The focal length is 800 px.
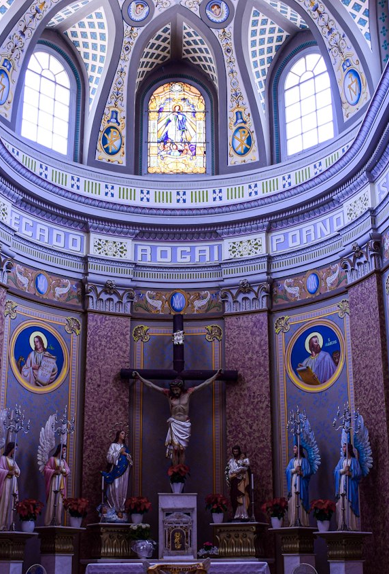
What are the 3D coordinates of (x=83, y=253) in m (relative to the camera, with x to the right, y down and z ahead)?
(-2.63, -0.80, 19.08)

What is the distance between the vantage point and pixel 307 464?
1602 centimetres

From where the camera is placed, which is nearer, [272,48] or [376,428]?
[376,428]

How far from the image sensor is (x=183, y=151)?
2114 cm

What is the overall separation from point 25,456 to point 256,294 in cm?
650

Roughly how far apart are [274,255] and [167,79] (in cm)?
598

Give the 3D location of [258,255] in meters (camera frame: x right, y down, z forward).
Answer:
(1.54, -0.76, 19.26)

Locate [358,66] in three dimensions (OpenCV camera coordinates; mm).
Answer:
(3614, -4855, 18012)

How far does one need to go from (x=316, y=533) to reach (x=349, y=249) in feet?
19.2

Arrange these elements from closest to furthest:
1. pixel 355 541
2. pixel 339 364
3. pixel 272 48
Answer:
pixel 355 541 < pixel 339 364 < pixel 272 48

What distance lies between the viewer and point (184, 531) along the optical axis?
15072 millimetres

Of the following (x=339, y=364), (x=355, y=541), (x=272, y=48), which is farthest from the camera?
(x=272, y=48)

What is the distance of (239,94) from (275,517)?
10686 mm

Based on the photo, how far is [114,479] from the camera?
16.5 meters

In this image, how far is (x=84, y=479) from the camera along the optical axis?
55.4 feet

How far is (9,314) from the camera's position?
1704 centimetres

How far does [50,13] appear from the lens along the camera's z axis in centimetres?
1863

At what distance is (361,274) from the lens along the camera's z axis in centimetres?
1654

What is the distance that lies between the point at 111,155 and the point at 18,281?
15.6ft

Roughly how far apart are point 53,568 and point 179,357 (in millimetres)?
5394

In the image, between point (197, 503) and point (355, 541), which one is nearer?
point (355, 541)

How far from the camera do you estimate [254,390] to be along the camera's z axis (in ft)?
59.0
